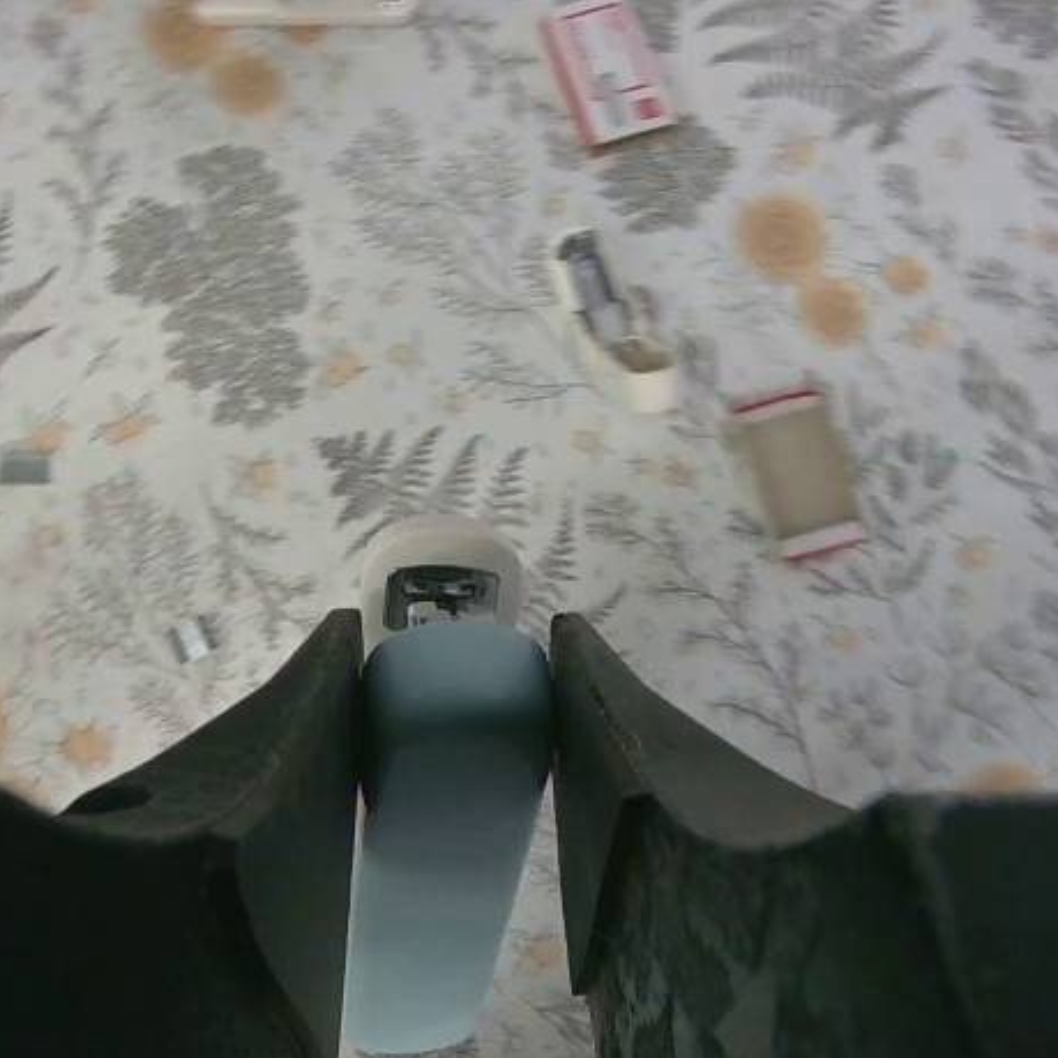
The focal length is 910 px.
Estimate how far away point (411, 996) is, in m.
0.155
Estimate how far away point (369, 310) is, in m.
0.397
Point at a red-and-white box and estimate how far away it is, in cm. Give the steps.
Position in the image: (607, 70)
Edge pixels: (561, 88), (651, 52)
Apparent span = sqrt((651 - 561)^2 + (88 - 52)^2) = 97 px
True span ≈ 4.3 cm
Distance from the camera = focal length * true span / apparent span = 910 * 4.3 / 97 = 40.3 cm
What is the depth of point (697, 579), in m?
0.381
